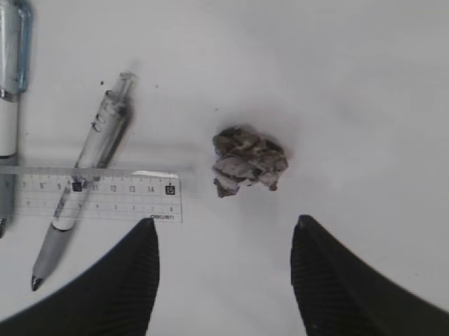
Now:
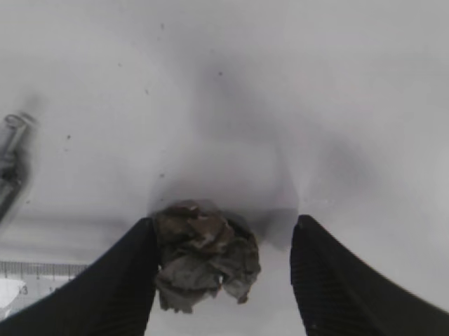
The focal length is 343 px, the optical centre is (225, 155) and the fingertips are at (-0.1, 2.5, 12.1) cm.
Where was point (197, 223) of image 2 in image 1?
[240, 137]
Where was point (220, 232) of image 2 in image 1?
[256, 142]
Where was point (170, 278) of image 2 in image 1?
[221, 168]
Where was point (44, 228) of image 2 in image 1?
[144, 151]
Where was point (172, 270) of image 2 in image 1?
[222, 163]
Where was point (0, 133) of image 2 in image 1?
[118, 84]
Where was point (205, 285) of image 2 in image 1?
[245, 176]
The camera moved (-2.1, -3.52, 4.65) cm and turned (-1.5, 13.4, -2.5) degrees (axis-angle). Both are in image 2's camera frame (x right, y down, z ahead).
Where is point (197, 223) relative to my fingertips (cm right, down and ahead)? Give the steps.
In image 1: (240, 137)
Lens distortion: small
With the camera's turn undone = (240, 137) rotated by (1.5, -13.4, 2.5) degrees = (160, 126)
Disparity in y = 126 − 223 = -97 px
Pixels from centre = 126 − 155 = -29 px
Depth = (focal length × move down − pixels from centre × move ahead) / disparity = (343 × (-3.52) − (-29) × 4.65) / (-97) = (-1207.36 − (-134.85)) / (-97) = -1072.51 / (-97) = 11.1 cm
Right of the camera = (x − centre x) × depth / focal length = (197 − 225) × 11.1 / 343 = -0.9 cm
Down from the camera = (y − centre y) × depth / focal length = (223 − 155) × 11.1 / 343 = 2.2 cm
Offset = (right, down, depth) − fingertips = (-0.9, 2.2, 11.1) − (-0.1, 2.5, 12.1) = (-0.8, -0.3, -1.0) cm
Between the fingers? yes
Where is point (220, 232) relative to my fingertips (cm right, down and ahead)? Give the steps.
In image 1: (256, 142)
Lens distortion: small
With the camera's turn undone = (256, 142) rotated by (1.5, -13.4, 2.5) degrees = (176, 132)
Disparity in y = 132 − 232 = -100 px
Pixels from centre = 132 − 155 = -23 px
Depth = (focal length × move down − pixels from centre × move ahead) / disparity = (343 × (-3.52) − (-23) × 4.65) / (-100) = (-1207.36 − (-106.95)) / (-100) = -1100.41 / (-100) = 11.0 cm
Right of the camera = (x − centre x) × depth / focal length = (220 − 225) × 11.0 / 343 = -0.2 cm
Down from the camera = (y − centre y) × depth / focal length = (232 − 155) × 11.0 / 343 = 2.5 cm
Offset = (right, down, depth) − fingertips = (-0.2, 2.5, 11.0) − (-0.1, 2.5, 12.1) = (-0.1, 0.0, -1.1) cm
Between the fingers? yes
